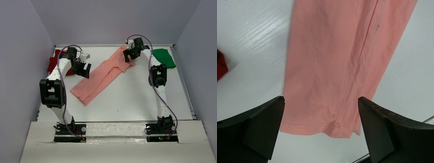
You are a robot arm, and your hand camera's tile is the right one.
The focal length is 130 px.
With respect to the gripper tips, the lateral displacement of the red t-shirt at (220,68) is 14cm left.
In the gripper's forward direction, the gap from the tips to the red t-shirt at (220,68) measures 5cm.
